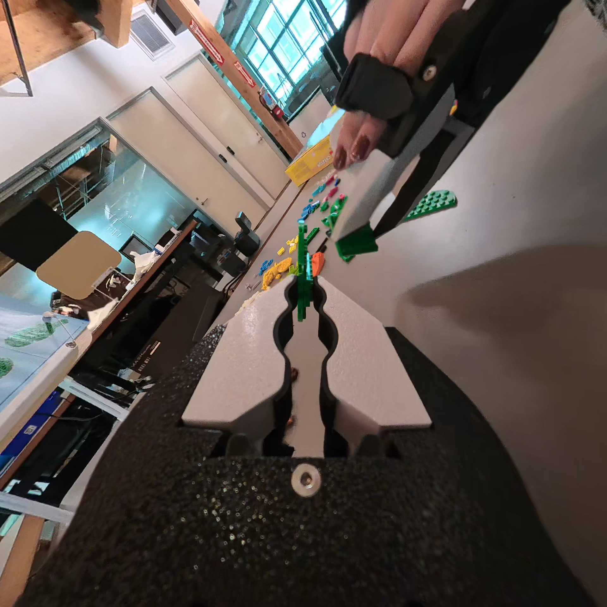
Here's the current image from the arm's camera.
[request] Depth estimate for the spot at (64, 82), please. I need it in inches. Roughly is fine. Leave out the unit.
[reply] 122
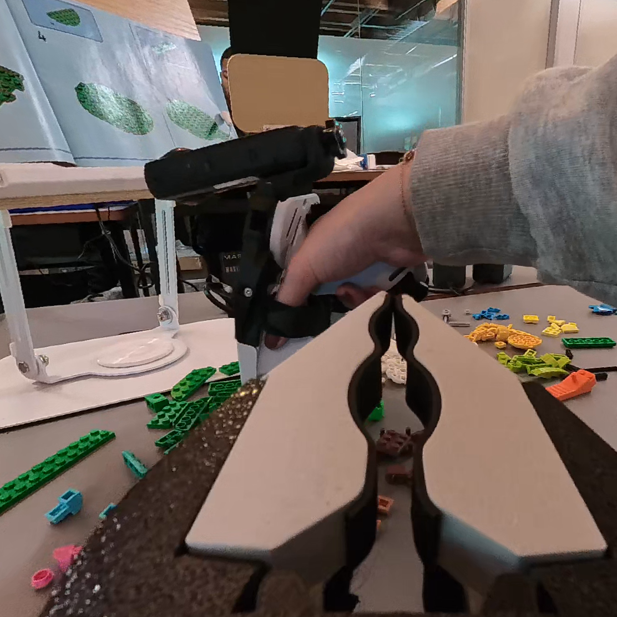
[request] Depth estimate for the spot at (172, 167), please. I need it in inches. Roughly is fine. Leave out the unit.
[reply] 12
